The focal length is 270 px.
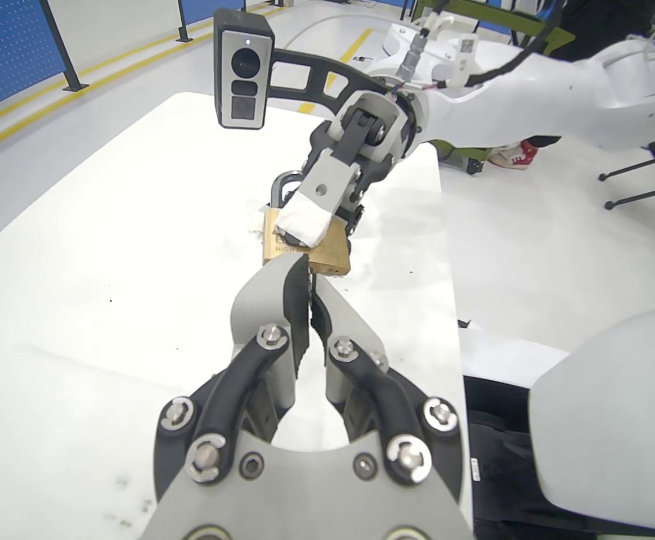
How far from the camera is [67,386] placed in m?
0.215

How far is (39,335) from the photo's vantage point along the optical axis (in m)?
0.236

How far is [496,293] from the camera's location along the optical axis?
1206mm

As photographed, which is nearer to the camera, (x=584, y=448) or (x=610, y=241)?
(x=584, y=448)

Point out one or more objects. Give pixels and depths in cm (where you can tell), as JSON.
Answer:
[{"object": "square brass padlock", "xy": [313, 253]}, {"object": "thin key", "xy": [310, 294], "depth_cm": 11.7}, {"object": "white tabletop", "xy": [115, 229], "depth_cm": 33.0}]

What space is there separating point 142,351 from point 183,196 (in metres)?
0.238

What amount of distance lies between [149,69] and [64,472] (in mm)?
2995

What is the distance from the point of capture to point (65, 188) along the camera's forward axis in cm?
35.6

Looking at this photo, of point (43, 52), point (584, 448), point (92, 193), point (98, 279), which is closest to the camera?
point (584, 448)

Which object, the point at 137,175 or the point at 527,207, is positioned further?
the point at 527,207

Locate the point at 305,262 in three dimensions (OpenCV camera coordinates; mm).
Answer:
(-9, -3, 116)

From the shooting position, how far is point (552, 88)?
0.262m

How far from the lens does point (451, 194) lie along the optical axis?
64.37 inches

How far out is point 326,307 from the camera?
0.106 metres

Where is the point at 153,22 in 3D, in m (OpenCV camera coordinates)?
(-1.615, -2.320, 2.312)

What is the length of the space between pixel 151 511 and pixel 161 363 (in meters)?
0.116

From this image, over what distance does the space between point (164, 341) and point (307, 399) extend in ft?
0.501

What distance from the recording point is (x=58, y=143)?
1.404 metres
